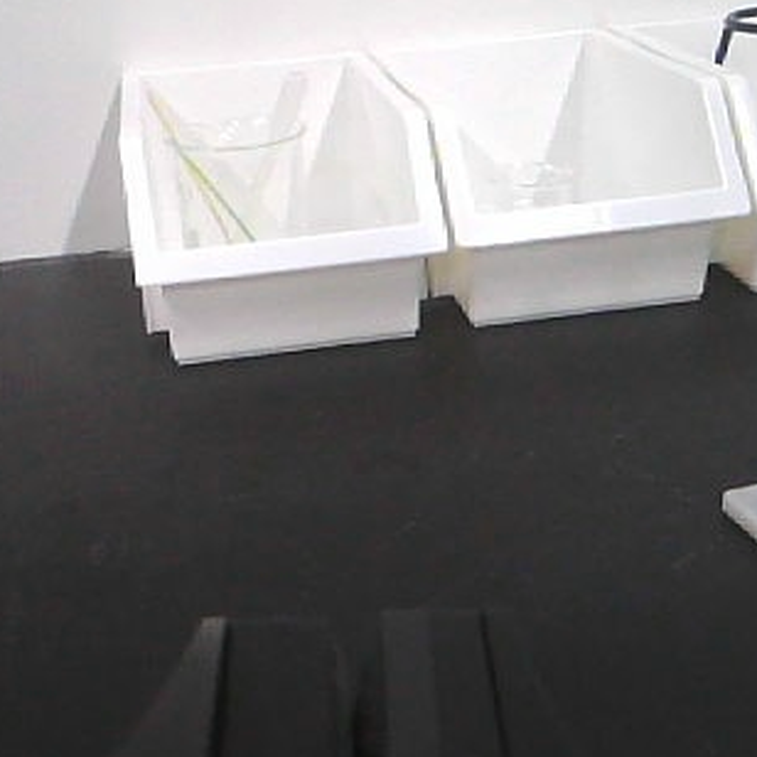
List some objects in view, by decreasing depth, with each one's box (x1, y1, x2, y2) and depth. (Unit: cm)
1. white plastic bin: [378, 32, 750, 324], 82.6 cm
2. white plastic bin: [120, 54, 447, 364], 71.4 cm
3. clear glass beaker: [172, 116, 305, 246], 68.4 cm

